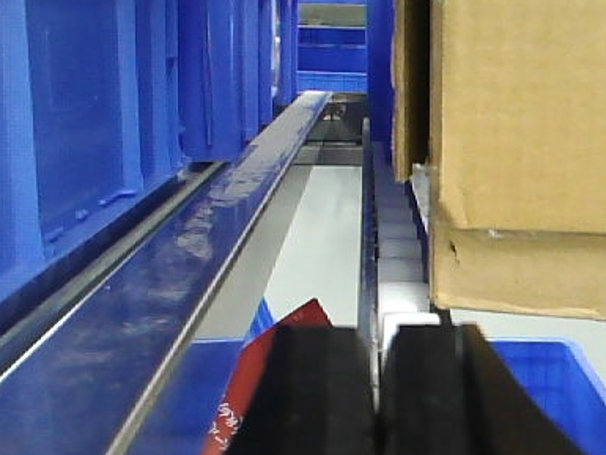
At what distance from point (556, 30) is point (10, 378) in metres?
0.221

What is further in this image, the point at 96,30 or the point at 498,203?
the point at 96,30

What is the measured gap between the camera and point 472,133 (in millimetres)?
274

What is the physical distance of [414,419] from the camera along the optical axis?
0.290 feet

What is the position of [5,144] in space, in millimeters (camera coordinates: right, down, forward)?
(-114, -33, 309)

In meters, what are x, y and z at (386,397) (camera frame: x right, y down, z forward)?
(0.010, 0.020, 0.093)

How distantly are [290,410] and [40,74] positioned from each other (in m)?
0.285

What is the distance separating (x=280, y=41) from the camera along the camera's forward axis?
0.815 metres

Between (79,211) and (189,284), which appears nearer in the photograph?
(189,284)

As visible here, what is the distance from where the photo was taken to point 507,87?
26.7 cm

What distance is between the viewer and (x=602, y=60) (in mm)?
258

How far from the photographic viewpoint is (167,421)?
0.260 metres

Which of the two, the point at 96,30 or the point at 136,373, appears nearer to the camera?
the point at 136,373

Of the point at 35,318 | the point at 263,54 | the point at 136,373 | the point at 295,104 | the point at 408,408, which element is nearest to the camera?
the point at 408,408

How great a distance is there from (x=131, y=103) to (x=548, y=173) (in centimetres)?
26.3

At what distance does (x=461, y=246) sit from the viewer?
0.298 meters

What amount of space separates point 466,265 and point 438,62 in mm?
81

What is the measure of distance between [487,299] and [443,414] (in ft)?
0.727

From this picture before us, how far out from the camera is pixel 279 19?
2.576 feet

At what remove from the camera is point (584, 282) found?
294mm

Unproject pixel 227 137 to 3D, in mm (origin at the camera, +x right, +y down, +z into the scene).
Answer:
(-61, -72, 622)

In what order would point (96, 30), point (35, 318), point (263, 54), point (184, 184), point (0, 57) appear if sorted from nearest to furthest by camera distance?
1. point (0, 57)
2. point (35, 318)
3. point (96, 30)
4. point (184, 184)
5. point (263, 54)

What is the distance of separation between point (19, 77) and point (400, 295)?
18.5cm
